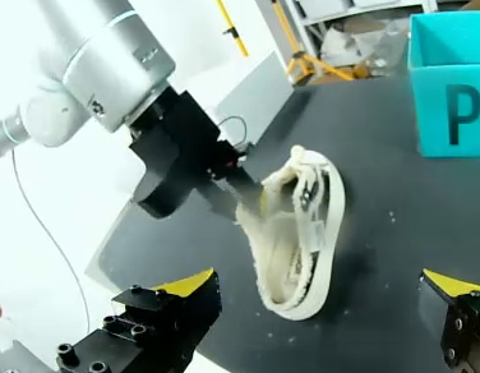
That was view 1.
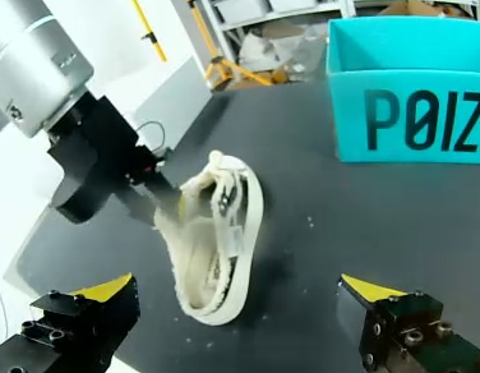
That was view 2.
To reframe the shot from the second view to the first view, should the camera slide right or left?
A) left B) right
A) left
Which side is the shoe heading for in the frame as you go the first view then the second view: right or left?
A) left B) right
A) left
